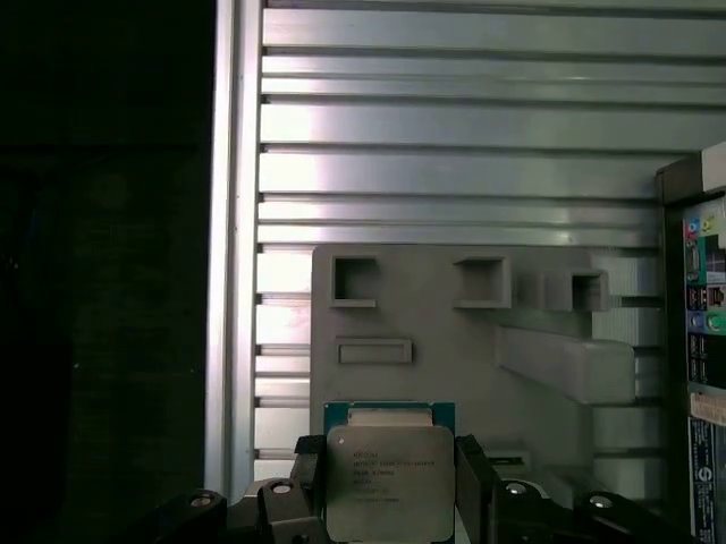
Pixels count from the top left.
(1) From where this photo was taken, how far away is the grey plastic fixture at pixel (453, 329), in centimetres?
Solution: It's about 34.5 centimetres away.
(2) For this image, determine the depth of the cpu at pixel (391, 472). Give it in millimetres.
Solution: It's about 147 millimetres away.
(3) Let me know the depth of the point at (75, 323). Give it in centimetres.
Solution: Looks like 116.4 centimetres.
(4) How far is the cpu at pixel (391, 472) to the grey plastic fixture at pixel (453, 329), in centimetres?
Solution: About 20.8 centimetres apart.
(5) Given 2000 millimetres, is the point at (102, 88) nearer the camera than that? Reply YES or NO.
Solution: YES
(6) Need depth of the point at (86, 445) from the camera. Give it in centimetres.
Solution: Around 114.8 centimetres.
